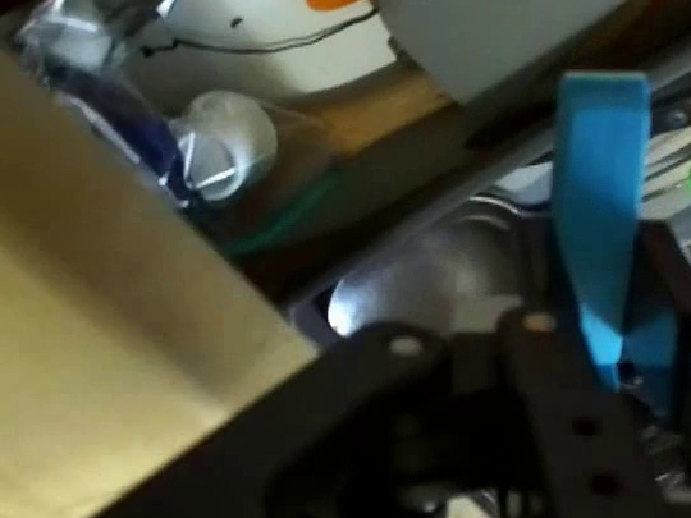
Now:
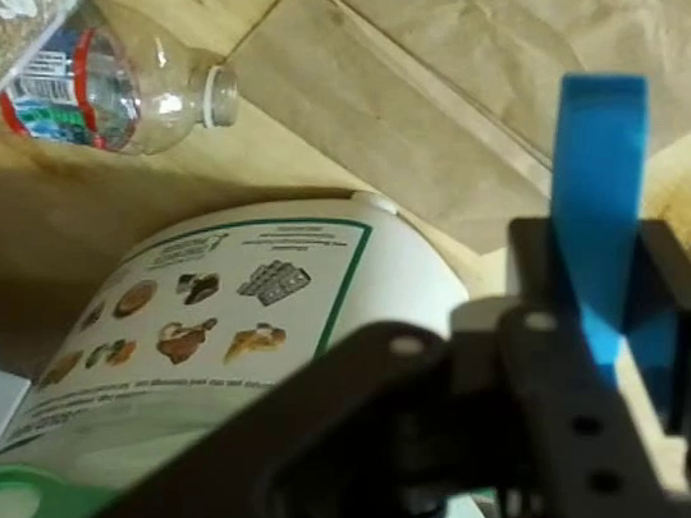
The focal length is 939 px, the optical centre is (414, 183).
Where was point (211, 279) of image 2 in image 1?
out of view
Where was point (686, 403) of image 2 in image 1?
on the gripper
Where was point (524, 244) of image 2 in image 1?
on the gripper
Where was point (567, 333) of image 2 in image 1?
on the gripper
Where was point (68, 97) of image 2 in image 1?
out of view
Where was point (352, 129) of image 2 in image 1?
out of view
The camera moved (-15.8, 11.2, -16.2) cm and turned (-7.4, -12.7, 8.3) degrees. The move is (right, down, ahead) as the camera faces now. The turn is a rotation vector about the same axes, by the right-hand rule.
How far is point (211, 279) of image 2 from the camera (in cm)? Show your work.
Match in image 1: out of view, so can't triangulate
Estimated depth ≈ 41.8 cm
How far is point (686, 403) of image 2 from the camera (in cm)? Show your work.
Match in image 1: it moves with the camera, so can't triangulate
Estimated depth ≈ 13.4 cm
